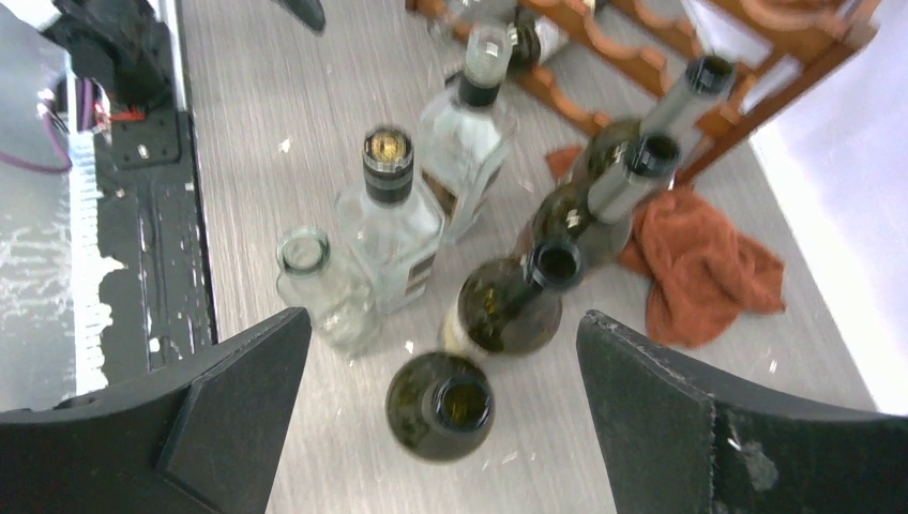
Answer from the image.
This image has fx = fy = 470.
> In a horizontally flipped copy of this photo, which side would the dark bottle at (585, 211) be on compared with the wine bottle at (439, 404), right or left?
left
> Zoomed in at the bottom of this image and scrolling up, which of the wine bottle at (439, 404) or the dark bottle at (585, 211) comes into view first?
the wine bottle
> From the camera's view, to catch the dark bottle at (585, 211) before it topples sideways into the wine bottle at (439, 404), put the support on its right or left side?
left
> Does the dark bottle at (585, 211) fall short of being as close to the camera as the wine bottle at (439, 404)?
yes
> First claim: the dark bottle at (585, 211) is closer to the camera than the wine bottle at (439, 404). Second claim: the wine bottle at (439, 404) is closer to the camera than the dark bottle at (585, 211). Which should be rejected, the first claim or the second claim?
the first claim
